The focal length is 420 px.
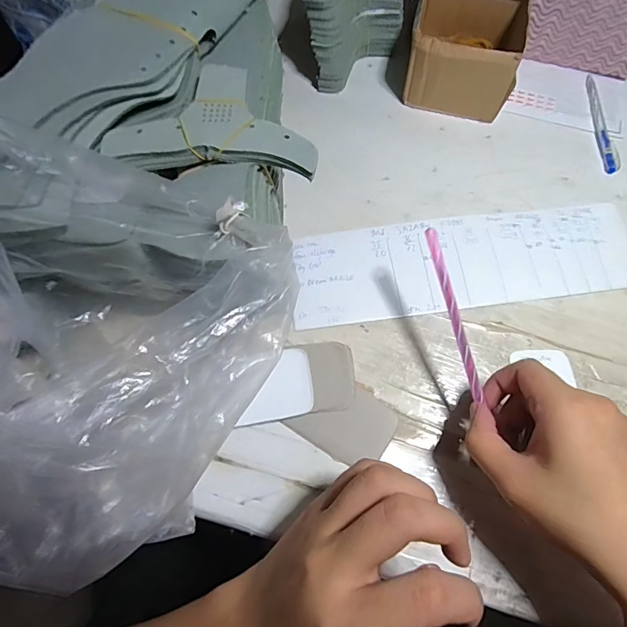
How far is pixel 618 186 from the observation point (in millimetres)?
392

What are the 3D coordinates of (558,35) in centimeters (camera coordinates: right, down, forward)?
(26.8, -30.3, 42.7)

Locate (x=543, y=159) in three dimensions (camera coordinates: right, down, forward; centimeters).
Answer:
(23.8, -15.8, 40.8)

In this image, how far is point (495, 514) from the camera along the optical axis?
299mm

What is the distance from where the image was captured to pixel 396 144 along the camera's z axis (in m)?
0.423

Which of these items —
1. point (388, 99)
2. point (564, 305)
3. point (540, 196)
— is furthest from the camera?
point (388, 99)

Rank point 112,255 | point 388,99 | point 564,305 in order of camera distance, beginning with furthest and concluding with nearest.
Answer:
point 388,99 → point 564,305 → point 112,255

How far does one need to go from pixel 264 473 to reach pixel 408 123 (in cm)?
36.7

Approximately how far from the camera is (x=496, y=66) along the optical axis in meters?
0.370

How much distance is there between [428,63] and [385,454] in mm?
356

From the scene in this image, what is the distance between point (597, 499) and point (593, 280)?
0.221 meters

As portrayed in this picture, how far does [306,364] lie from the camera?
0.331 metres

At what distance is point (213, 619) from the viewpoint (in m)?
0.243

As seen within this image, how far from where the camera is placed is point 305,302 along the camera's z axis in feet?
1.197

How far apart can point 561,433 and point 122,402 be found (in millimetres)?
228

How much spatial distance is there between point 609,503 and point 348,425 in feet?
0.564

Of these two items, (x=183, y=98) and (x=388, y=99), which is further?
(x=388, y=99)

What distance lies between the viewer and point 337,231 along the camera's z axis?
0.389 m

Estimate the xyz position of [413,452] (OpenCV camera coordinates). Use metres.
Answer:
(0.077, 0.105, 0.316)

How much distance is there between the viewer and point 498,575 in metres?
0.284

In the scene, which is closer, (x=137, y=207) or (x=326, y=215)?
(x=137, y=207)

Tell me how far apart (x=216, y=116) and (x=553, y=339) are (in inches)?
12.47

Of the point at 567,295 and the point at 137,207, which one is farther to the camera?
the point at 567,295
